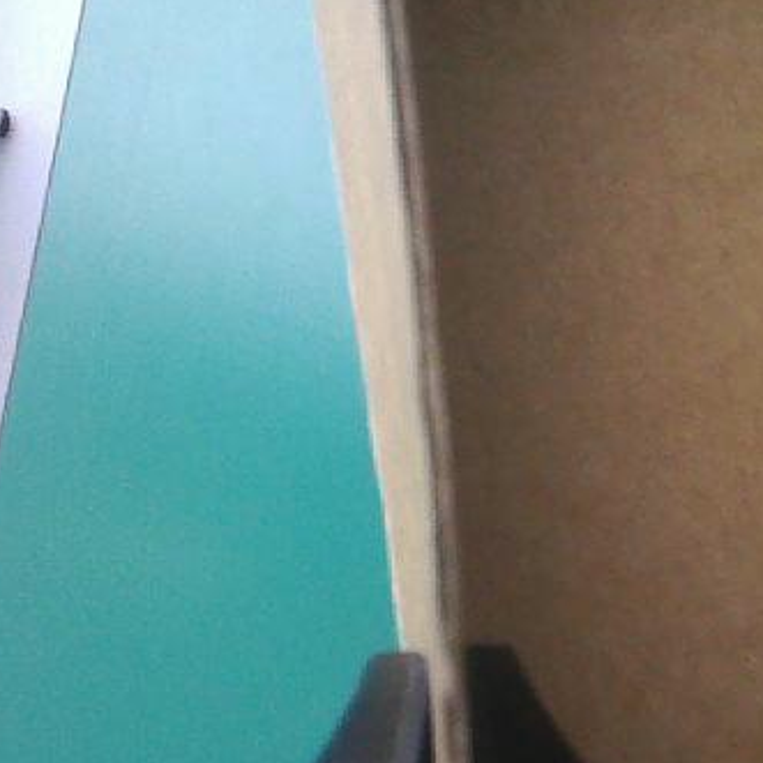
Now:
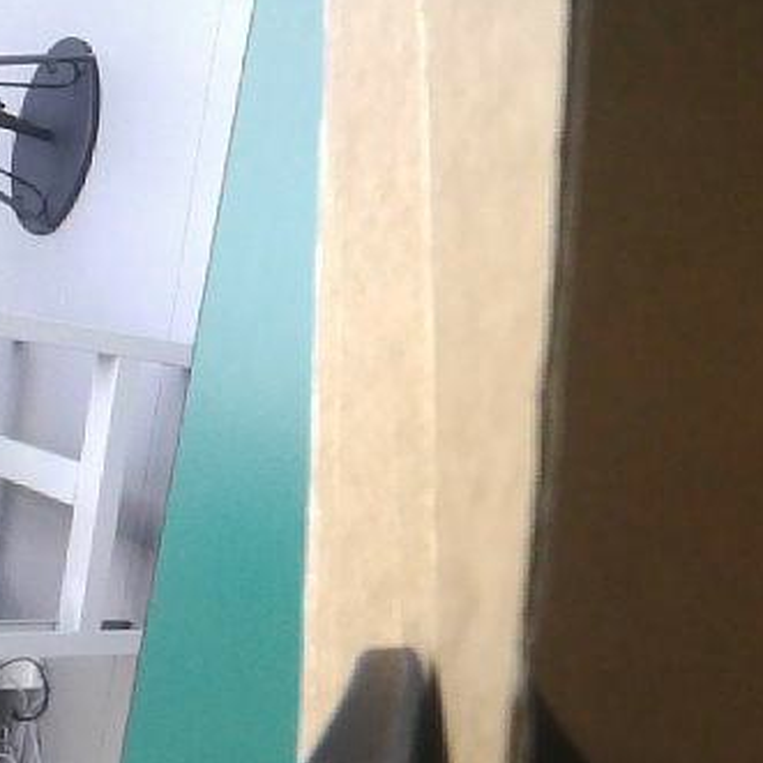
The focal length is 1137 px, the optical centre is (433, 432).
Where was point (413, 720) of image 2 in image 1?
on the gripper
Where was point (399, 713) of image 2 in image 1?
on the gripper
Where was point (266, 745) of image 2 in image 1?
[195, 538]
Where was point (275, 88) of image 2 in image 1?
out of view
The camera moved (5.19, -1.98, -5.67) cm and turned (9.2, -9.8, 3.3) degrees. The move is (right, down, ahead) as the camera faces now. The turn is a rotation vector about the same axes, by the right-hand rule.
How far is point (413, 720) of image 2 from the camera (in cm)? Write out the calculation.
In image 1: it moves with the camera, so can't triangulate
Depth: about 9.9 cm
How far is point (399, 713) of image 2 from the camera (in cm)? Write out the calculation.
In image 1: it moves with the camera, so can't triangulate
Depth: about 10.0 cm
